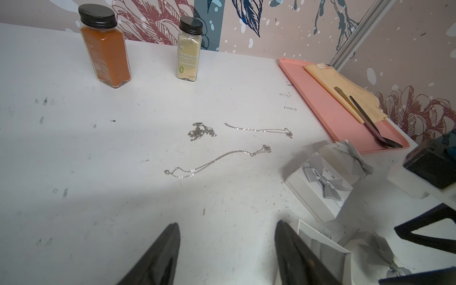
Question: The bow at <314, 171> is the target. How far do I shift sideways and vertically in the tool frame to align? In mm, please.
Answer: Right by 135 mm, then down by 65 mm

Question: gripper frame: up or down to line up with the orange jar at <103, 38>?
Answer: Up

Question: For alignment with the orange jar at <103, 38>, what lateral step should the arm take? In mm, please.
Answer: Left by 179 mm

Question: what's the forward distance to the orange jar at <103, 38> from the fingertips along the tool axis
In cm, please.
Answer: Around 20.8 cm

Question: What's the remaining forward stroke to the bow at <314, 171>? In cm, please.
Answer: Around 13.7 cm

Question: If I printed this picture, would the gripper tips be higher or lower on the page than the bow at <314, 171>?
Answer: Lower

